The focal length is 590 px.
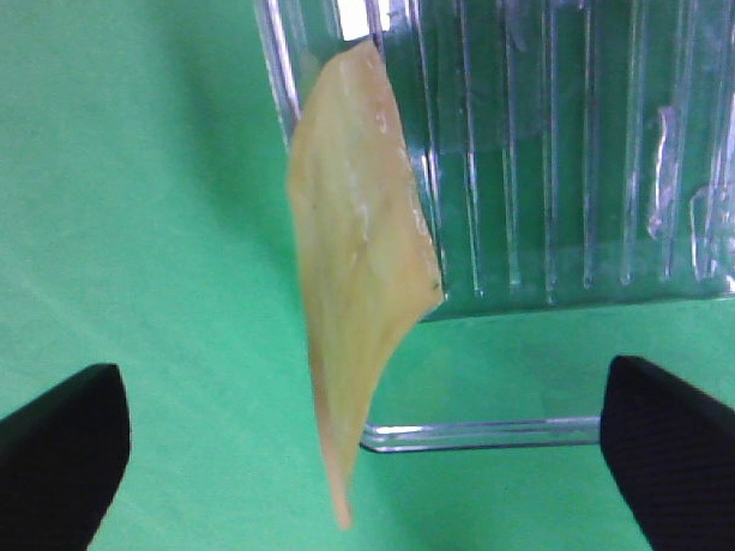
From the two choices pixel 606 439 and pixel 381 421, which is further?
pixel 381 421

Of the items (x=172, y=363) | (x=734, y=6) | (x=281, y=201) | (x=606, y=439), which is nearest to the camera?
(x=606, y=439)

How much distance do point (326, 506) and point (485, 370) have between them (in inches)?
3.67

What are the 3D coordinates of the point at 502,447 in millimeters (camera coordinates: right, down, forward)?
(50, 64, 224)

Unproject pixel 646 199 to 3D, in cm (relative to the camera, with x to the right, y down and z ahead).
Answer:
(8.0, -2.2, 17.0)

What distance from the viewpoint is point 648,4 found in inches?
5.72

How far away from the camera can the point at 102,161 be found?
0.180 metres

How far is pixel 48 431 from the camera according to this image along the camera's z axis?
9.4 cm

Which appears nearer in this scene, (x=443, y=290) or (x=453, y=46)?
(x=453, y=46)

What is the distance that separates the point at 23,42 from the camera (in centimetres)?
16.4

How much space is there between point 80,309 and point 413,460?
13.3 cm

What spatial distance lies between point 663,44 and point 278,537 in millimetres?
232

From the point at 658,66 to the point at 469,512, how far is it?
0.177m

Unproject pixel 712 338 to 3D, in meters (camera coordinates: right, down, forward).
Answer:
(0.111, 0.020, 0.194)

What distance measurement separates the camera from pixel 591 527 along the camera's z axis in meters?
0.241

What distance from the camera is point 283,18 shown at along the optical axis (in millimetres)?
154

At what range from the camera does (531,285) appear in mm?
187

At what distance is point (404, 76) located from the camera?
0.519ft

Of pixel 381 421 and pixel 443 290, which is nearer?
pixel 443 290

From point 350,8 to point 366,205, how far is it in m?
0.051

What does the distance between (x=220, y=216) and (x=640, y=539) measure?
206 mm

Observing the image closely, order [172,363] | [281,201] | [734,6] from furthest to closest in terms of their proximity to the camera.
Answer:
[172,363]
[281,201]
[734,6]

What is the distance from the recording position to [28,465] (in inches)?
3.49
